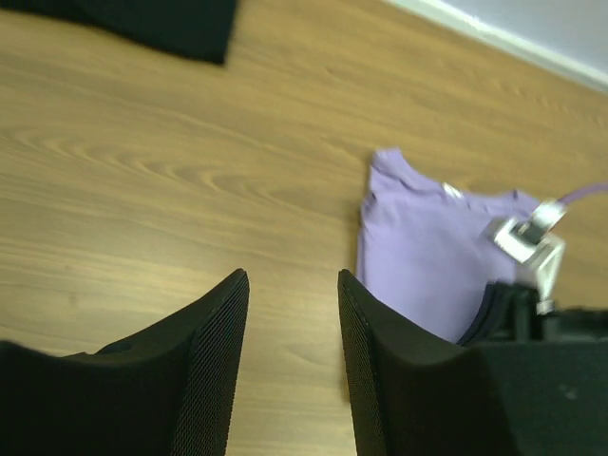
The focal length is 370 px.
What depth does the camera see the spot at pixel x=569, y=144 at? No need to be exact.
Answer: 21 inches.
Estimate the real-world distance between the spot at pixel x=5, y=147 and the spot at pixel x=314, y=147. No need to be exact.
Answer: 11 inches.
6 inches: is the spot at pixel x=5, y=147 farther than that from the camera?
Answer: Yes.
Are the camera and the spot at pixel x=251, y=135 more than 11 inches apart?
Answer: Yes.
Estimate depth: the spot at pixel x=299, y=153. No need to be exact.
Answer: 16 inches.
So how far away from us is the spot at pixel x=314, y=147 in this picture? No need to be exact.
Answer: 16 inches.
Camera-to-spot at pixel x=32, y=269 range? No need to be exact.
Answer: 12 inches.
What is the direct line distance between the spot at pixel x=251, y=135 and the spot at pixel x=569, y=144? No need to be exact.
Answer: 18 inches.
